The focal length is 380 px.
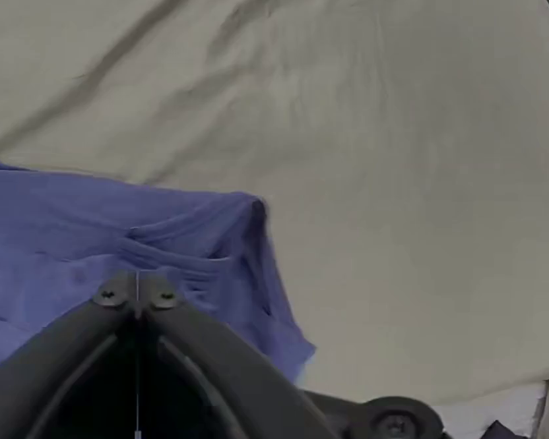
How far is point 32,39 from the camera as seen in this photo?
10.53 inches

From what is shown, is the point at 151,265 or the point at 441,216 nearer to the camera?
the point at 151,265

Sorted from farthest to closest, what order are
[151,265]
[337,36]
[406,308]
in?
1. [337,36]
2. [406,308]
3. [151,265]

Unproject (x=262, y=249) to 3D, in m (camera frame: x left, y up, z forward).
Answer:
(0.008, -0.021, 0.276)

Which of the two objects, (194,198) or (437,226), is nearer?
(194,198)

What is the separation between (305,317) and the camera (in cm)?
27.7

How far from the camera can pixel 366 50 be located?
0.373 m

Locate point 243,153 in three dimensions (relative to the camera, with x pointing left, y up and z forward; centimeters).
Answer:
(2.4, 5.2, 29.7)

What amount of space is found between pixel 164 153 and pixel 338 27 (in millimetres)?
242

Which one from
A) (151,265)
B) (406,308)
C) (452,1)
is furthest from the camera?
(452,1)

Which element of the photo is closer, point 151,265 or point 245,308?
point 151,265

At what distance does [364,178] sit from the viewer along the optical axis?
324mm

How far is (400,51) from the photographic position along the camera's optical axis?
388 mm

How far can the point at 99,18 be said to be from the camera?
0.966 ft

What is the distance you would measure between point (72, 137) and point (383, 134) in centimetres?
27.4

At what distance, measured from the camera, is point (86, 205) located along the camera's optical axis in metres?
0.236

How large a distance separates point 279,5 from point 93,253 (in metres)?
0.319

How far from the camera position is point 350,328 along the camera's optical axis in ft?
0.935

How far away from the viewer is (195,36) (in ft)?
1.039

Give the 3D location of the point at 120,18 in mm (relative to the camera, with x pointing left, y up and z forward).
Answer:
(141, 192, 300)

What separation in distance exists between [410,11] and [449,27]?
6.3 cm

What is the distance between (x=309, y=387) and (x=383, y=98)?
0.858ft

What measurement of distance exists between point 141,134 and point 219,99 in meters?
0.074
